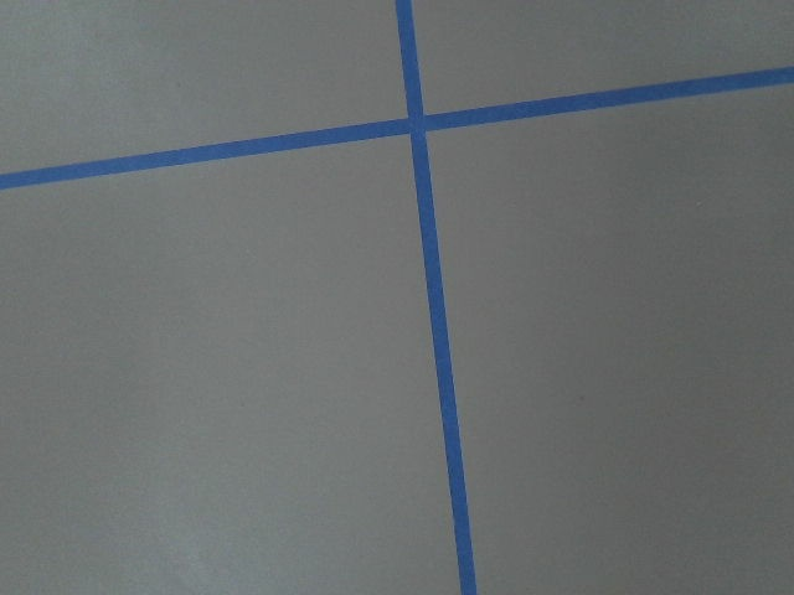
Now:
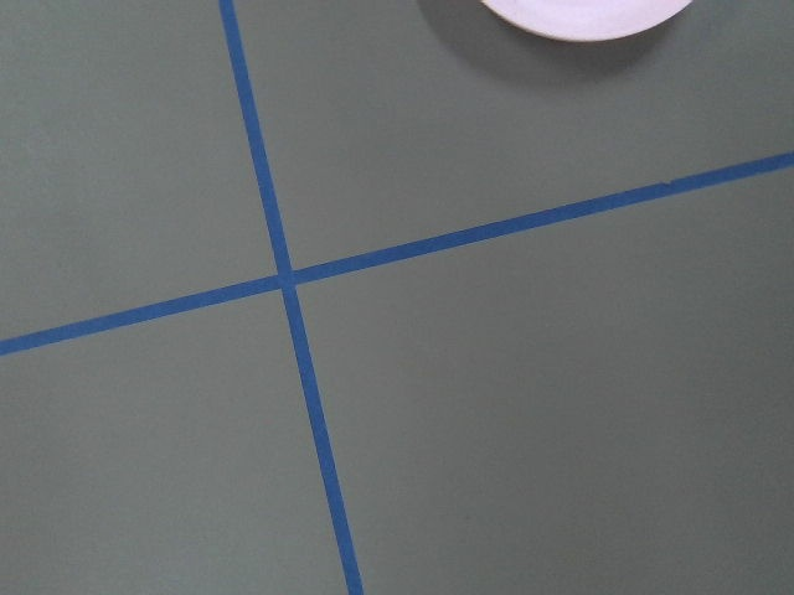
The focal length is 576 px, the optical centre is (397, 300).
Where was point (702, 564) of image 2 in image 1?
out of view
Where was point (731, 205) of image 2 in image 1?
out of view
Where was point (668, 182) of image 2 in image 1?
out of view
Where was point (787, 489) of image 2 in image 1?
out of view
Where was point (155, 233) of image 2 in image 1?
out of view
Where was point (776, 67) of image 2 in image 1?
out of view
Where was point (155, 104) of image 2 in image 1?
out of view
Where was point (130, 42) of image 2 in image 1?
out of view
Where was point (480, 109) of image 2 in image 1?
out of view
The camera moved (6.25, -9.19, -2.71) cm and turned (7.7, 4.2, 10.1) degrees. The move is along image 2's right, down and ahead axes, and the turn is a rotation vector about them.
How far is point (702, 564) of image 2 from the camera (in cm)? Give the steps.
Same point in image 1: out of view, so can't triangulate
Depth by eye ≈ 37.2 cm
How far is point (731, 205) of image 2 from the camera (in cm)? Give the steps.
Same point in image 1: out of view, so can't triangulate
Depth by eye ≈ 38.4 cm
